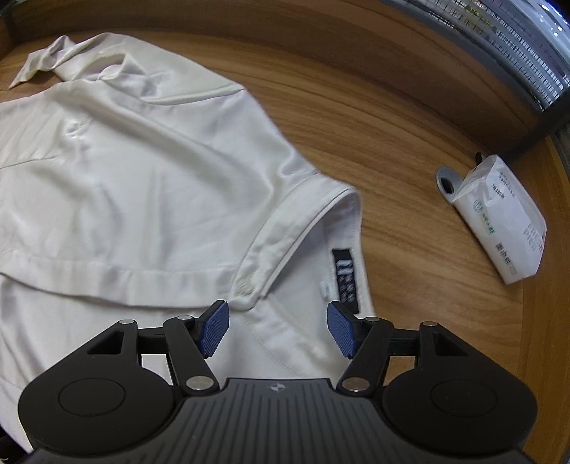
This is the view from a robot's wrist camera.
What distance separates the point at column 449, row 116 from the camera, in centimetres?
33.2 cm
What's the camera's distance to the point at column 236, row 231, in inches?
8.5 in
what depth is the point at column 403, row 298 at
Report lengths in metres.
0.229 m
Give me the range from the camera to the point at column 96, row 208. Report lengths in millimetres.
195 mm
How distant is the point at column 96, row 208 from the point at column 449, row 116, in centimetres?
49.6 cm
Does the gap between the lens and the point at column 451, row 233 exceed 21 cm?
yes
